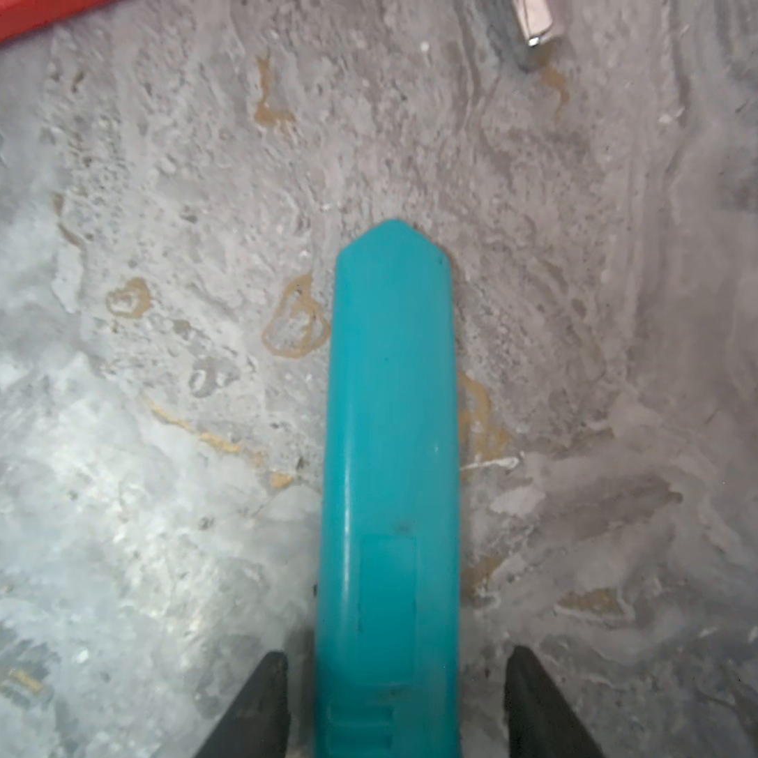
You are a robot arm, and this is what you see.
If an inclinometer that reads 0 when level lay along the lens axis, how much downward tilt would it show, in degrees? 85°.
